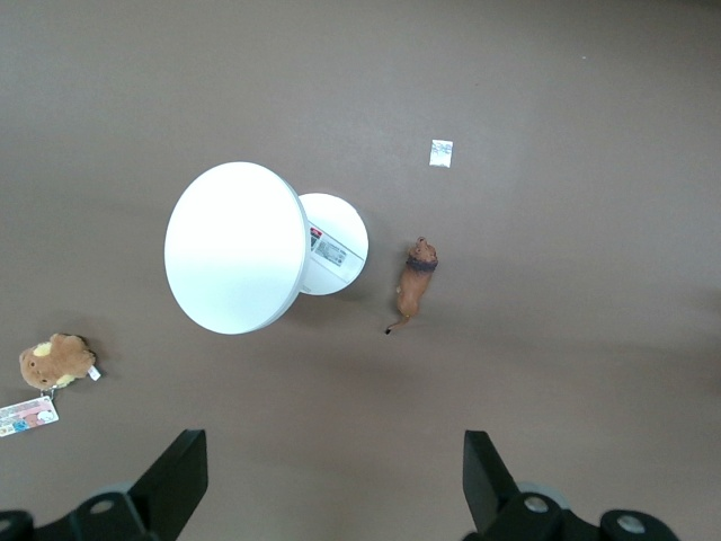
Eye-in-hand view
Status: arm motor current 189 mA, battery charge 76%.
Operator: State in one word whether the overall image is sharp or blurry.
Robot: Sharp
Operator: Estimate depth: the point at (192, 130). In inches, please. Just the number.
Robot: 20.4
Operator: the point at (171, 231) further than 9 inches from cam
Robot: Yes
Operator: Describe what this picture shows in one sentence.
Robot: A view from above shows a white round-topped object with a smaller round base, a small brown animal figure, a tagged plush toy and a small pale packet on a grayish-brown surface, with two black gripper fingers at the bottom edge.
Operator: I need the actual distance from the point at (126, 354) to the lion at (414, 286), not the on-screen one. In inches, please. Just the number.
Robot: 15.1
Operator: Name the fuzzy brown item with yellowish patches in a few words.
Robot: a small plush toy
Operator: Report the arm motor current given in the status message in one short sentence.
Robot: The arm motor current is 189 mA.
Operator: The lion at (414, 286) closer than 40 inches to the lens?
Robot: Yes
